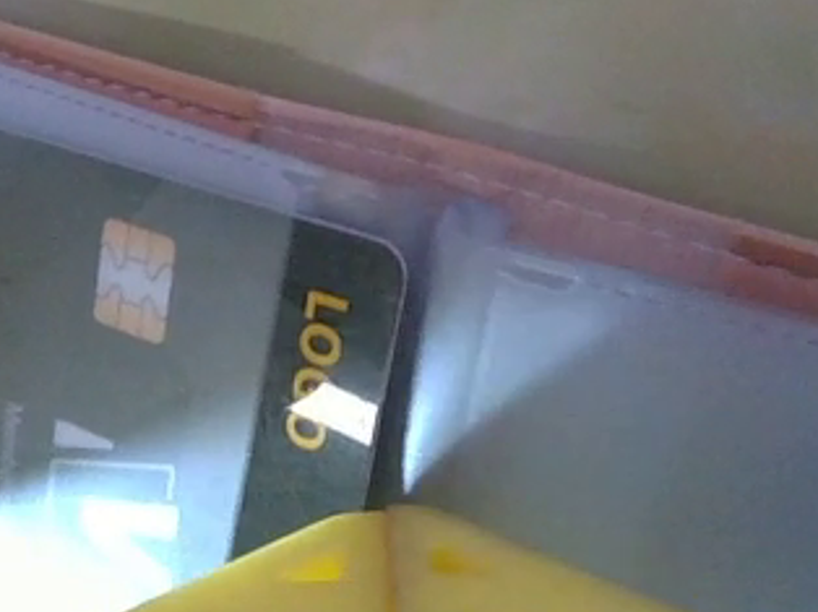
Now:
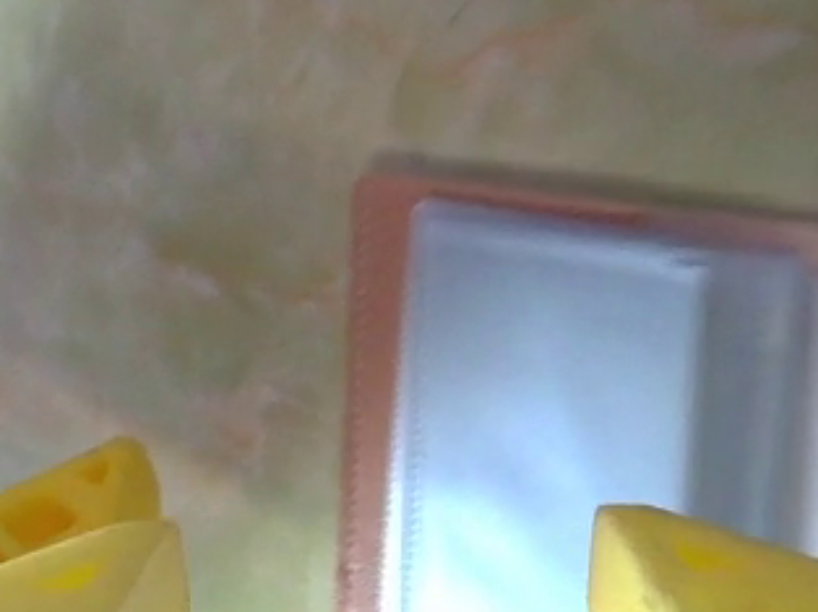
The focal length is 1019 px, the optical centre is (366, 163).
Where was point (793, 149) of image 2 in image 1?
out of view
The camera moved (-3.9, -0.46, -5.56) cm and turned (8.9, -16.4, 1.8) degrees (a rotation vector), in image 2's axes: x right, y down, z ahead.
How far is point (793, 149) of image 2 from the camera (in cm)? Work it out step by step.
In image 1: out of view, so can't triangulate
Estimated depth ≈ 15.3 cm
